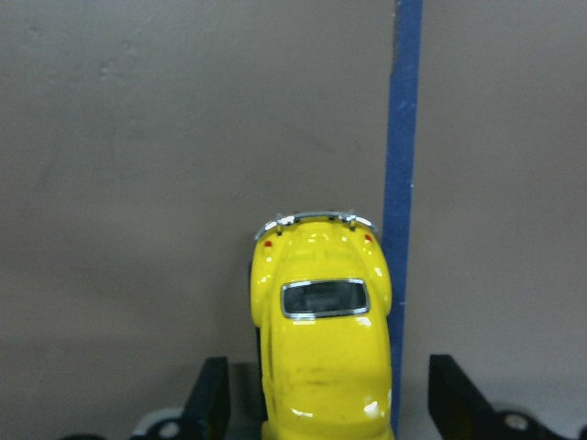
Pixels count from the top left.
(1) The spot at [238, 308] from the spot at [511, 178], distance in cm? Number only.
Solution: 11.2
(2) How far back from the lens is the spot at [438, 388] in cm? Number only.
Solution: 12.7
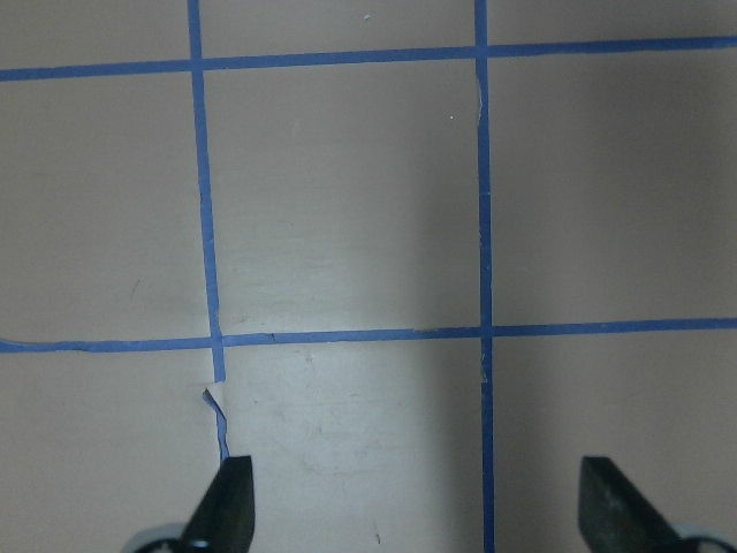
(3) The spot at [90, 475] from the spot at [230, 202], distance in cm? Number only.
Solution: 29.0
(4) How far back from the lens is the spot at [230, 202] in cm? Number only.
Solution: 47.1
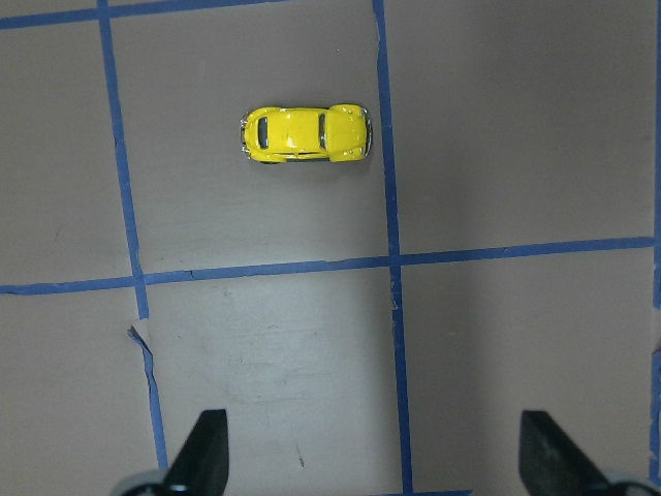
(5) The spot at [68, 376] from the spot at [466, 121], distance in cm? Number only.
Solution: 45.0
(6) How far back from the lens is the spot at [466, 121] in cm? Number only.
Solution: 42.9
